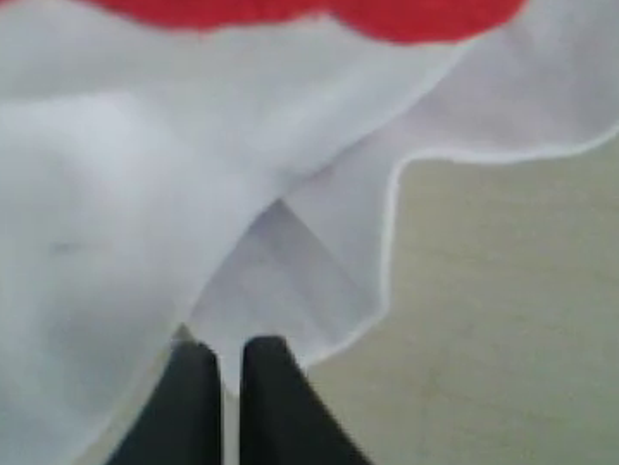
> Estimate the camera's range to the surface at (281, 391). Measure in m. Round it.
about 0.10 metres
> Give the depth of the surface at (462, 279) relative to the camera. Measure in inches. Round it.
about 5 inches
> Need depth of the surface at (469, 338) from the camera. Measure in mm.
about 131 millimetres
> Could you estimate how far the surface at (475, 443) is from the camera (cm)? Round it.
about 13 centimetres
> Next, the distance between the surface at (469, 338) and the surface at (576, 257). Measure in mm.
about 20 millimetres
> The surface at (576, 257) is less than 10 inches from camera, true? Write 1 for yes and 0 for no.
1
